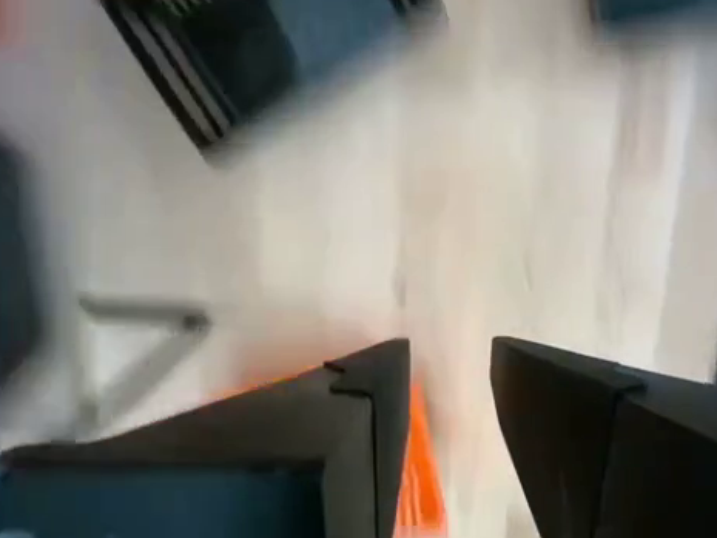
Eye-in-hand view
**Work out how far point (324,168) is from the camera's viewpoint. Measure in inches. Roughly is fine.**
Around 13in.

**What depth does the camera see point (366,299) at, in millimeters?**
333mm.

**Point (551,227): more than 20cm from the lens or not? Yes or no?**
yes

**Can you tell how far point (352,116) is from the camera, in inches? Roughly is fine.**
12in, roughly.

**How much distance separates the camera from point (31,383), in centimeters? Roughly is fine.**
Close to 36cm.

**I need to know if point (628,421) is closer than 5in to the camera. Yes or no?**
yes

